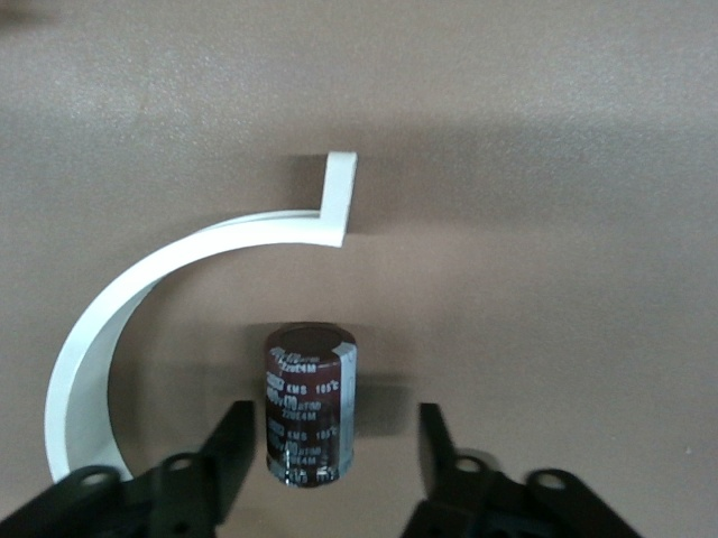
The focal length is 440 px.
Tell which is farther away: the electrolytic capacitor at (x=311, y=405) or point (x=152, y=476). electrolytic capacitor at (x=311, y=405)
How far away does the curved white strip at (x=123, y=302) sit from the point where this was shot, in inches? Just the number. 4.9
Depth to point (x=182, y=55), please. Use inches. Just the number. 5.0
